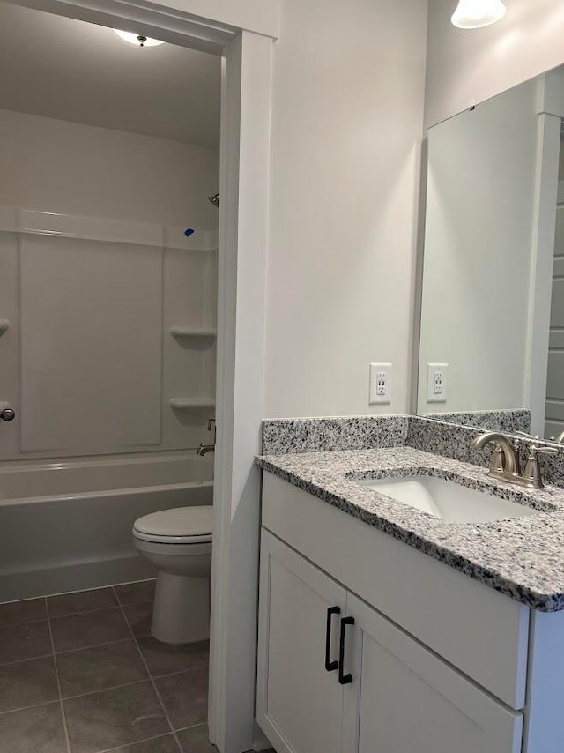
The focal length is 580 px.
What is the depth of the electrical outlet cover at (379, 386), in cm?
178.7
